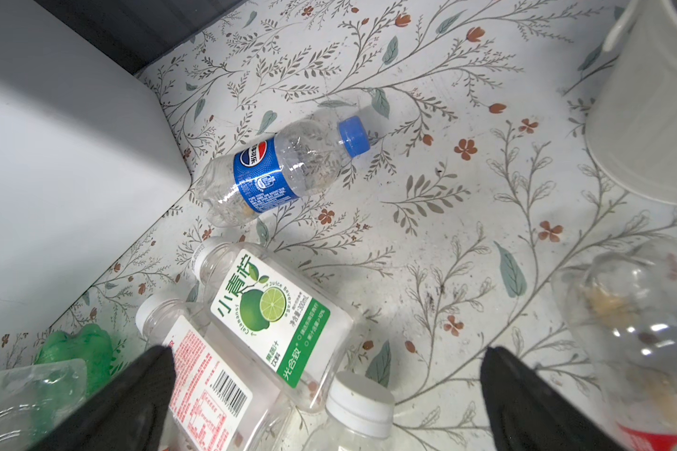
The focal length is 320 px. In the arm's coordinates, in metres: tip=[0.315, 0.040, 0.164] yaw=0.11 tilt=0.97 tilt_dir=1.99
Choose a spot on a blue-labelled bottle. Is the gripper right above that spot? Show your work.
Blue-labelled bottle: at (289, 167)
Where the gripper would land: (414, 349)
Offset right in the picture: about -0.075 m
Offset up in the picture: about 0.125 m
Picture right, in the arm's axes = (cos(yaw), sin(yaw)) = (cos(0.11), sin(0.11)) = (0.994, 0.110)
Picture up, in the arm's axes = (-sin(yaw), cos(yaw)) = (-0.110, 0.994)
Move = offset right * picture right + offset up * picture up = -0.075 * (0.994, 0.110) + 0.125 * (-0.110, 0.994) = (-0.088, 0.116) m
Goal = tip + move = (0.315, 0.040) + (-0.088, 0.116) = (0.227, 0.156) m
Length of the move = sqrt((-0.088)^2 + 0.116^2) = 0.146 m
Lined up (within 0.02 m)? 0.146 >= 0.02, so no
